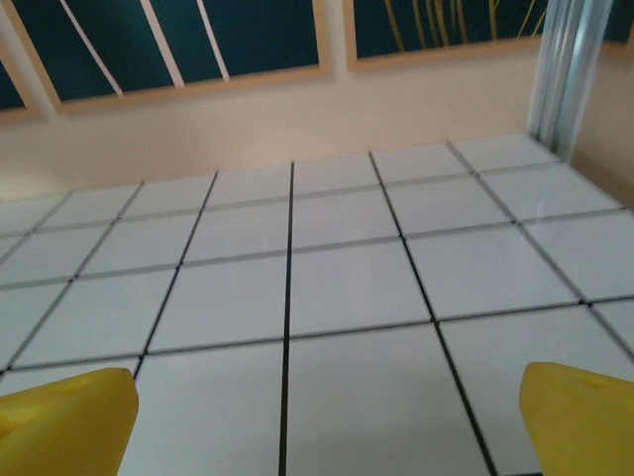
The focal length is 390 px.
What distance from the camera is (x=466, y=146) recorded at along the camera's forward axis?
0.483 metres

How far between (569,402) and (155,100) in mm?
496

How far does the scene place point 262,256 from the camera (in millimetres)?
346

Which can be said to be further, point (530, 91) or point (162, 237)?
point (530, 91)

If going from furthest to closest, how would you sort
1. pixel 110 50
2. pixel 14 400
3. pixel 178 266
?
1. pixel 110 50
2. pixel 178 266
3. pixel 14 400

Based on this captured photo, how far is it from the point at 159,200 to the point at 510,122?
443 millimetres

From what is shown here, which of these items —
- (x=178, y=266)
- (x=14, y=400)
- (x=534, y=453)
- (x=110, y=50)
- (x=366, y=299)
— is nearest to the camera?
(x=14, y=400)

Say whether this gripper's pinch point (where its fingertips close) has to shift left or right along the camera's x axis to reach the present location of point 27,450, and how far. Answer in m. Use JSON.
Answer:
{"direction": "left", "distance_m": 0.048}

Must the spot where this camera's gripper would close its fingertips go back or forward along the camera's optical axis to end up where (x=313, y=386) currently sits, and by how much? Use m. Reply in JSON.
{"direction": "forward", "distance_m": 0.138}

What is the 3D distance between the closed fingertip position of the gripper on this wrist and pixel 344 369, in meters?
0.152

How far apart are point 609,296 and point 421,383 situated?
0.147m

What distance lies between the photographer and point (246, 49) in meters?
0.433

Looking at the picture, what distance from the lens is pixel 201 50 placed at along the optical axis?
17.04 inches

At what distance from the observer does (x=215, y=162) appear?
1.657ft

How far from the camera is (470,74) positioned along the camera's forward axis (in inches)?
17.92

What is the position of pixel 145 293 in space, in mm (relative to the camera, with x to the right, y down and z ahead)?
(-143, 42, 324)

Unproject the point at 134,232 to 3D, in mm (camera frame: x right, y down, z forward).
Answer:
(-192, -10, 410)

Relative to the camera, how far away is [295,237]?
364 millimetres

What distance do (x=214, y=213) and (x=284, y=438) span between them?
0.269 metres

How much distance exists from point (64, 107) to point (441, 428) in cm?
51.6

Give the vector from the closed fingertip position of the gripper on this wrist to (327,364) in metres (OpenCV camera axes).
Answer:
(0.005, 0.042, 0.150)

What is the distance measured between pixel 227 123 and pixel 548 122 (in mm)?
390

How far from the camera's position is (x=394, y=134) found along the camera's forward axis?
1.614 feet

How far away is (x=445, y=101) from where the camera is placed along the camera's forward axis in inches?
18.56

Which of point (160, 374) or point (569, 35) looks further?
point (569, 35)

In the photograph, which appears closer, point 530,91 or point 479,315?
point 479,315

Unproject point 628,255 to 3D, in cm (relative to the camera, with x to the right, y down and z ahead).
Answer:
(23.2, 1.0, 28.8)
